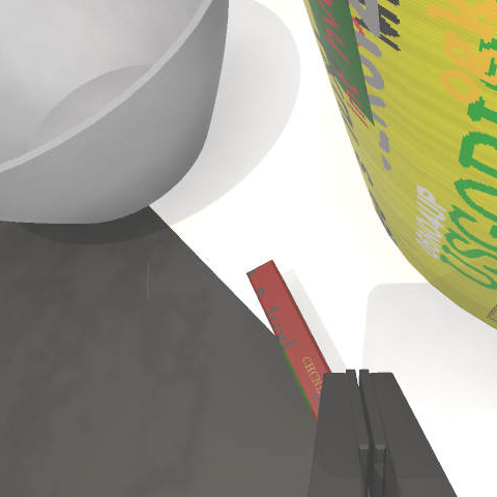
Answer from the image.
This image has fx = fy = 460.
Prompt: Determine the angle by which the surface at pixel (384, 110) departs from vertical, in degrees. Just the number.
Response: 6

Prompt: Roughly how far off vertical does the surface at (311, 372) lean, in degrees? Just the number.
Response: 90

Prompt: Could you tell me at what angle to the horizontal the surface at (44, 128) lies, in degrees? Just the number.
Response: 1

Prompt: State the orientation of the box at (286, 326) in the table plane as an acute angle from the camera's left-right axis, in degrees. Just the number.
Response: 67

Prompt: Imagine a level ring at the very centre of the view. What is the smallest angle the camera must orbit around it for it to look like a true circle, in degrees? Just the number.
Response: 33

